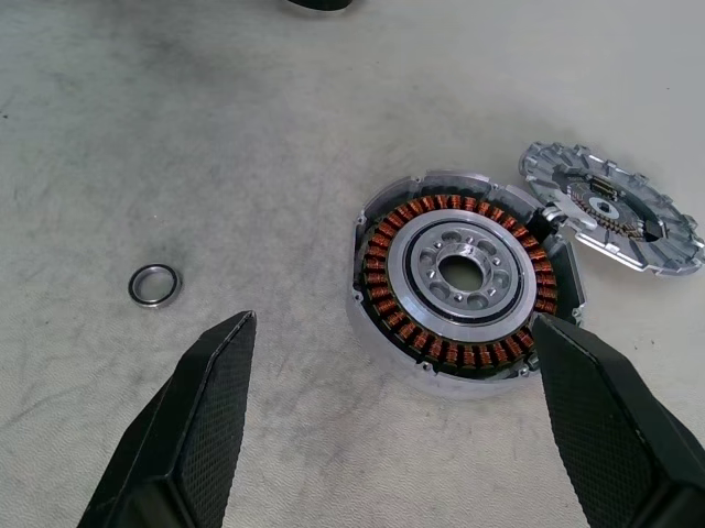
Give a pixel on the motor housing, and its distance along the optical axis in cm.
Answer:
(461,279), 17.4 cm

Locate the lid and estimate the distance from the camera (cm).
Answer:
(614, 220), 20.0 cm

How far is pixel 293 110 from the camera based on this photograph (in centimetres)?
23.2

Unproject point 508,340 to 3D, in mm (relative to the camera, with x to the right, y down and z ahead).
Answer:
(58, 28, 155)

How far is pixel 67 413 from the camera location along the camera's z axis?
0.485ft

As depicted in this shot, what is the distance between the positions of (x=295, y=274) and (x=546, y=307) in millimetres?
101

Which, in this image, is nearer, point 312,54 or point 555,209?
point 555,209

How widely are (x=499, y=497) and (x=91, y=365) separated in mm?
152

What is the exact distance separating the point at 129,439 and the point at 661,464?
76mm

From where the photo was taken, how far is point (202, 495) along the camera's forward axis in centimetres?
6.6

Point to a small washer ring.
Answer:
(153, 284)

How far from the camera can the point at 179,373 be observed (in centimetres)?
7.4

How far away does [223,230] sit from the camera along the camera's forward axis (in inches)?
7.59

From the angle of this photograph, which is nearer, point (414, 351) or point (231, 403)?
point (231, 403)

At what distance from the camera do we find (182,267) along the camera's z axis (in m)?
0.182

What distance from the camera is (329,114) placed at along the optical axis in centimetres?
23.2

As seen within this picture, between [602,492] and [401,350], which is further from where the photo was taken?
[401,350]

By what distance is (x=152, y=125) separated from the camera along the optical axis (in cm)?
22.0

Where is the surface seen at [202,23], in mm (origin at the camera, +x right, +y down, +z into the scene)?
(-89, -146, 264)

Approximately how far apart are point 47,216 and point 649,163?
304 millimetres
